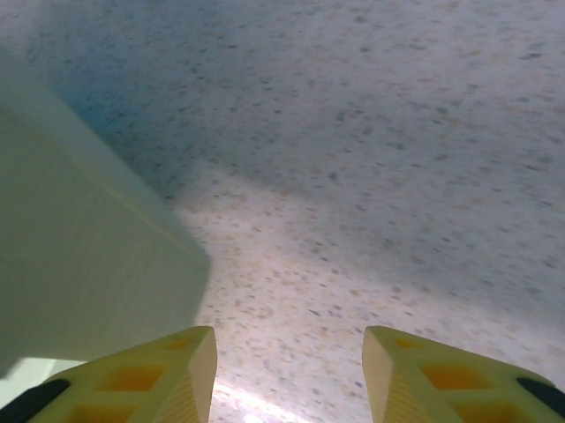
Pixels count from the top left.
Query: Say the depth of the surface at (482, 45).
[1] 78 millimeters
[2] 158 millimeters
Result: [2] 158 millimeters
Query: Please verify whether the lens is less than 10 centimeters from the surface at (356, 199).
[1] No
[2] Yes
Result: [1] No
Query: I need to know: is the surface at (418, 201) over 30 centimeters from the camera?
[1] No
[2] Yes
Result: [1] No
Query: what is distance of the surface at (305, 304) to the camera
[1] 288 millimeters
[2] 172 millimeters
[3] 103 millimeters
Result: [2] 172 millimeters
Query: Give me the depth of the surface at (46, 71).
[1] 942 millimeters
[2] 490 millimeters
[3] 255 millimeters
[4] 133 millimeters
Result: [3] 255 millimeters
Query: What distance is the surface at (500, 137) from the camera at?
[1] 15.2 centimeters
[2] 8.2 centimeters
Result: [1] 15.2 centimeters
